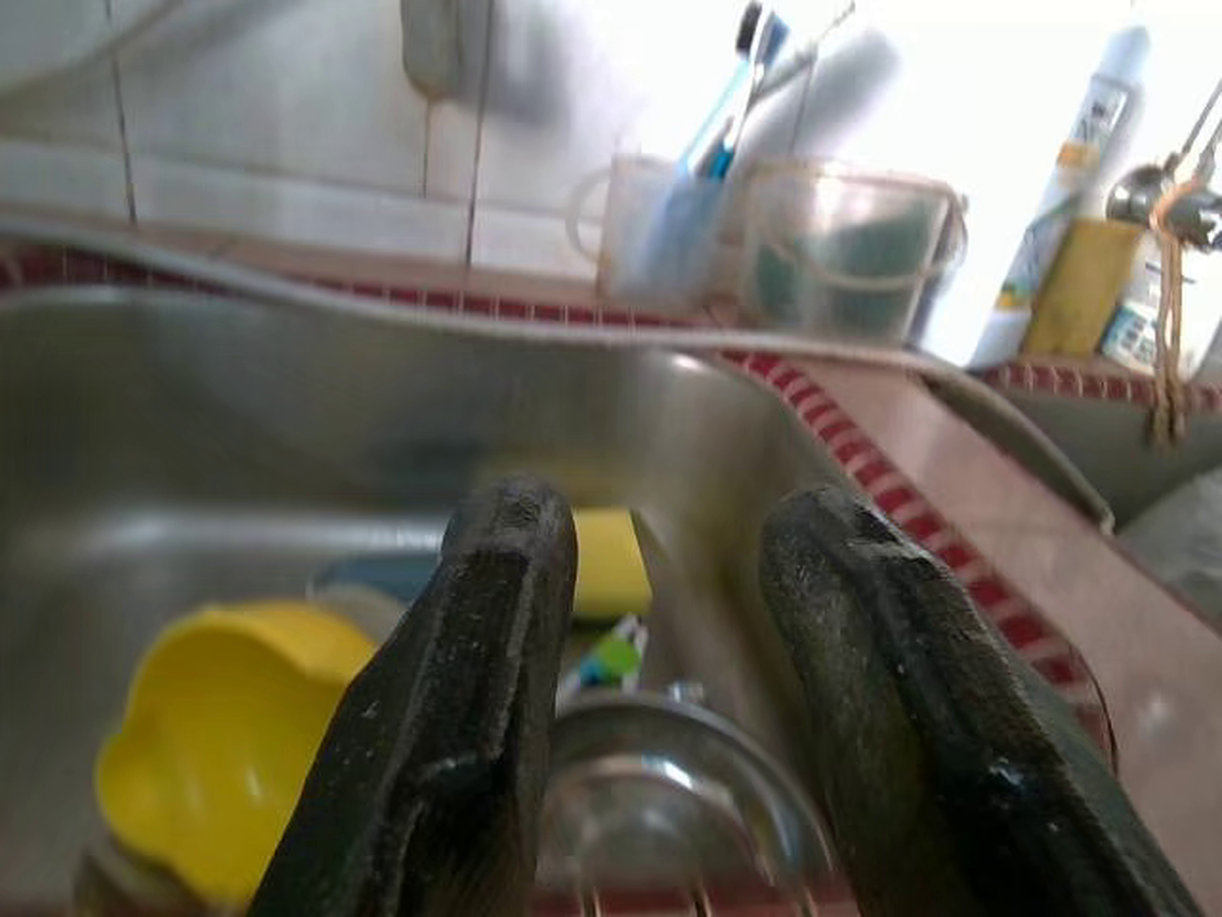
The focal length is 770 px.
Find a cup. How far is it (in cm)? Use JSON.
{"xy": [212, 736], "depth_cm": 26.0}
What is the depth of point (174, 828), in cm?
25.9
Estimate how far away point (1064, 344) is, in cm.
53.1
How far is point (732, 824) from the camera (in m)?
0.31
